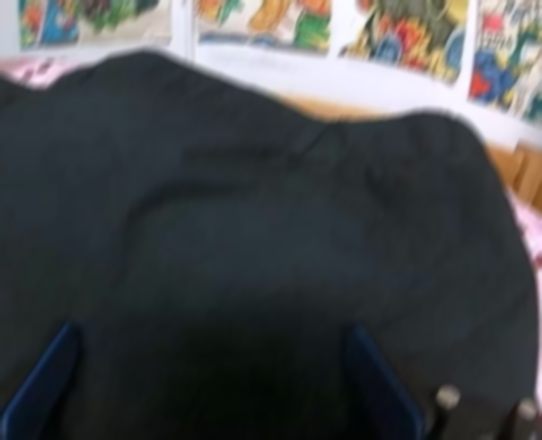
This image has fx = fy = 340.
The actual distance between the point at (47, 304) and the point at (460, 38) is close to 68.1 cm.
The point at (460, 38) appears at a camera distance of 48.0 cm.
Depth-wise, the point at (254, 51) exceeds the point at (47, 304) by 48.2 cm.
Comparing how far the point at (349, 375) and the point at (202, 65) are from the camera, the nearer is the point at (349, 375).
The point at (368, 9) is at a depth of 50.0 cm.
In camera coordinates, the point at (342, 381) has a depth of 10.4 cm.
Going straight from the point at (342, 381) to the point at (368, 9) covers 60.2 cm.
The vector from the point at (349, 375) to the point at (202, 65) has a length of 65.0 cm.
